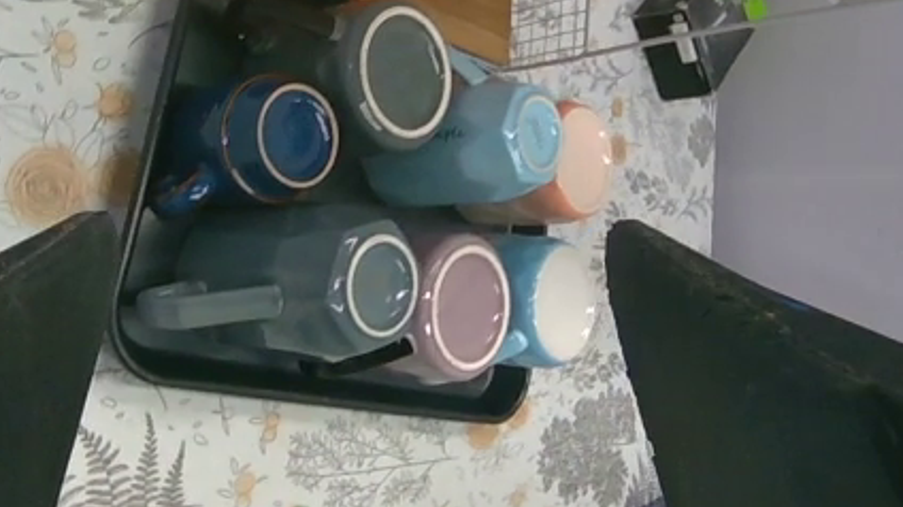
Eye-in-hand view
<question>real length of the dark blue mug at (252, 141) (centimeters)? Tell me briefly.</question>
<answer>Estimated 8.7 centimetres.</answer>
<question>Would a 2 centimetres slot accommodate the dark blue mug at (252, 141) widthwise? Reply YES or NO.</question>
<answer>NO.</answer>
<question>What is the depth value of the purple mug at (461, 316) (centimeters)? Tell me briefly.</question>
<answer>46.7 centimetres from the camera.</answer>
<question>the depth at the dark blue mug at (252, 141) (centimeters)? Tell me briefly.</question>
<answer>About 38.6 centimetres.</answer>
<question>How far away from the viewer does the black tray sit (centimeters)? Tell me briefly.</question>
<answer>Roughly 46.0 centimetres from the viewpoint.</answer>
